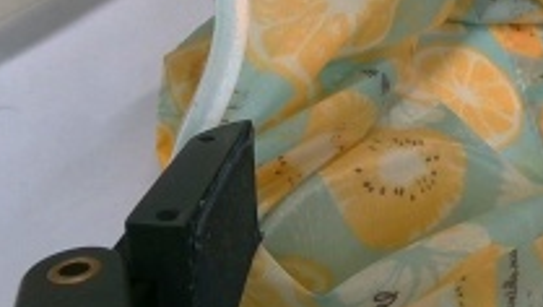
Tell me the distance between the camera and the cloth at (427, 79). Answer in inches.
8.1 inches
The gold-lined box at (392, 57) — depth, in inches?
not in this picture
